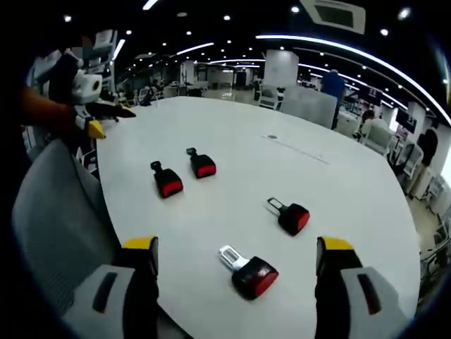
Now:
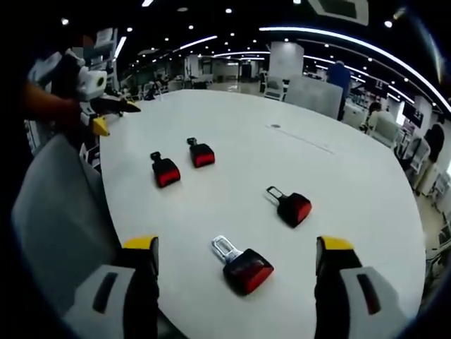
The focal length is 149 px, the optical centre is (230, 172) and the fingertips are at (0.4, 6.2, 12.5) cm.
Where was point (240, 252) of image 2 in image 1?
[247, 260]
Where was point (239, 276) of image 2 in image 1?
[248, 283]
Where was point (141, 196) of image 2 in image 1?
[143, 205]
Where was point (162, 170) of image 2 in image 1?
[164, 181]
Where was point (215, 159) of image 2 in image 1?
[216, 170]
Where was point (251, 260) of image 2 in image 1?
[258, 267]
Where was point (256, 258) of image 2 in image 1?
[262, 265]
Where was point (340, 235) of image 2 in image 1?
[340, 237]
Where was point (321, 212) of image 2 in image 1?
[319, 220]
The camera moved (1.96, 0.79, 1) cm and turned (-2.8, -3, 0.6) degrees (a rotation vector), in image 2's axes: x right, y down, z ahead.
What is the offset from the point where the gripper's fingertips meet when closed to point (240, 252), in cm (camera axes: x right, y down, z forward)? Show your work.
Same point in image 1: (247, 260)
Lens distortion: too large to triangulate
Depth by eye ~ 18.5 cm
Right of the camera ~ 1.4 cm
Down from the camera ~ 11.0 cm
Offset = (right, down, depth) - fingertips = (1.4, 11.0, 18.5) - (0.4, 6.2, 12.5) = (1.0, 4.8, 6.0) cm
Between the fingers? no
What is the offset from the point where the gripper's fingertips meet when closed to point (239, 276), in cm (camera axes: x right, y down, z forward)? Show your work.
Same point in image 1: (248, 283)
Lens distortion: too large to triangulate
Depth by eye ~ 13.7 cm
Right of the camera ~ 1.0 cm
Down from the camera ~ 11.6 cm
Offset = (right, down, depth) - fingertips = (1.0, 11.6, 13.7) - (0.4, 6.2, 12.5) = (0.6, 5.4, 1.2) cm
Between the fingers? no
